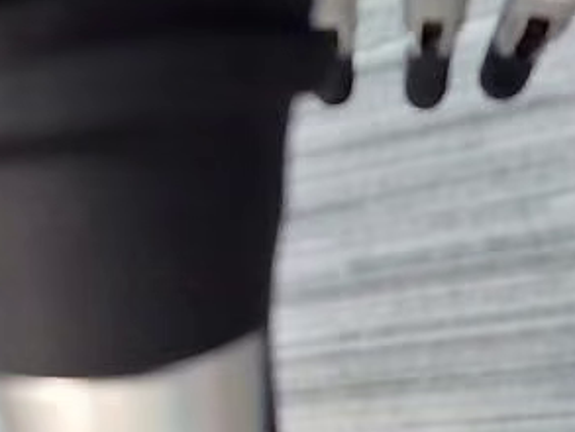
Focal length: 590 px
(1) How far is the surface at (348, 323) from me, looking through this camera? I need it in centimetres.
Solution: about 62.1 cm
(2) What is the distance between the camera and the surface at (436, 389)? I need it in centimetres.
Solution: about 57.8 cm
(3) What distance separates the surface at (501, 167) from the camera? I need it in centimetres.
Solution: about 57.4 cm
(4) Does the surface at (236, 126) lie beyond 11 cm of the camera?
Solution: no
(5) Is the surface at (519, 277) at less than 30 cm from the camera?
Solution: no
